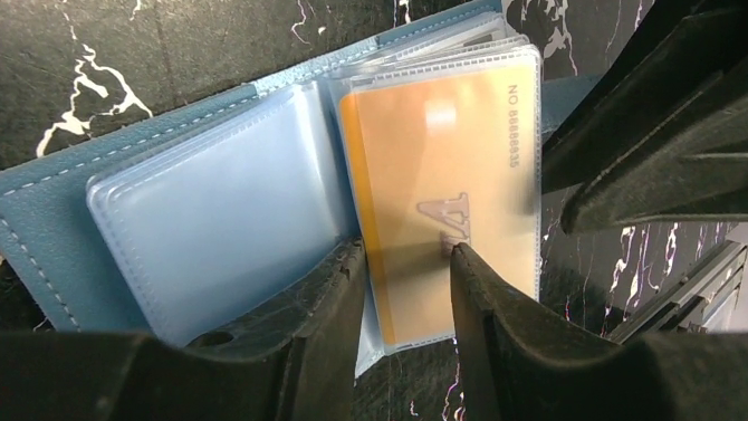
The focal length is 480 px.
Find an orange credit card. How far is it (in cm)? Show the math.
Position in the image: (440, 168)
Endpoints: (358, 212), (538, 178)
Apparent span = √((538 - 358)² + (212 - 178)²) = 183 px
Physical span ≈ 5.6 cm
Depth = focal length · physical span / apparent span = 480 · 5.6 / 183 = 14.7 cm
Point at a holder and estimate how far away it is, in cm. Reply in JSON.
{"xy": [27, 212], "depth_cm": 9.0}
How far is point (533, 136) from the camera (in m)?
0.14
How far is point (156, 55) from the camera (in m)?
0.10
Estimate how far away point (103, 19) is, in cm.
9.5
